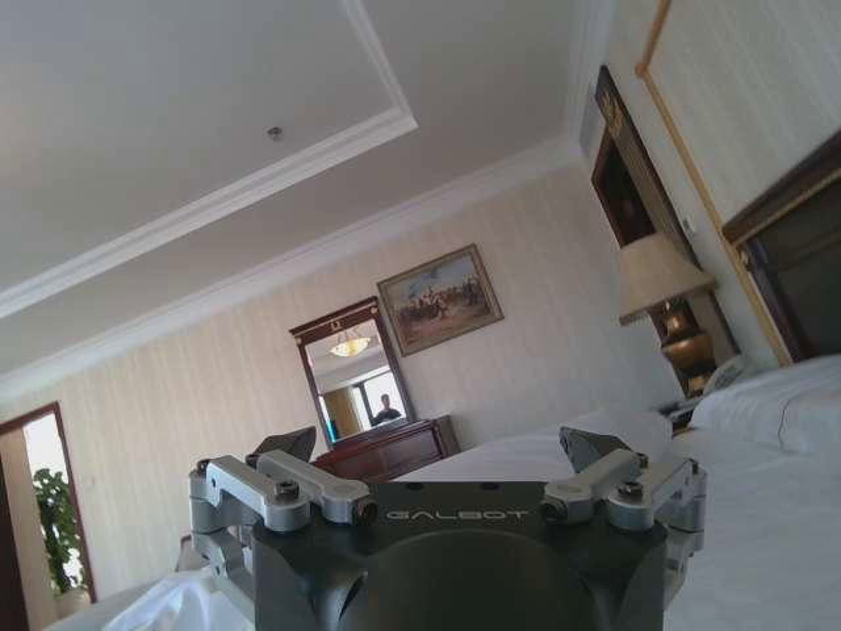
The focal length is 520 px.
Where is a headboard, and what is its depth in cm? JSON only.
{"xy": [786, 235], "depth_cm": 152.2}
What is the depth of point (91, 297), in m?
3.654
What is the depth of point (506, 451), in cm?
89.3
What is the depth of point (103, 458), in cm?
428.6
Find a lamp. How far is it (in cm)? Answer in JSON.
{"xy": [655, 276], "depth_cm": 219.6}
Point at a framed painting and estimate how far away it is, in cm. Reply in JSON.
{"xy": [439, 301], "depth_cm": 380.1}
